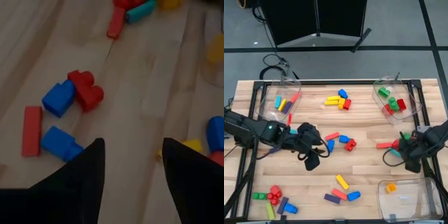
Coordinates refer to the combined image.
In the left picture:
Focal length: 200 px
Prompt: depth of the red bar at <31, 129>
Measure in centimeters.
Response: about 30.1 cm

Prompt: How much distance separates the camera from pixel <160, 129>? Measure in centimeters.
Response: about 35.0 cm

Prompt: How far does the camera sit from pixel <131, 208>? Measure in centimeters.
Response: about 29.3 cm

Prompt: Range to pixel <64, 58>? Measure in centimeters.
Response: about 37.5 cm

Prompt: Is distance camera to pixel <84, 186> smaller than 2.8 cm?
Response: no

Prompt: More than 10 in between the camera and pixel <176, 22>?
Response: yes

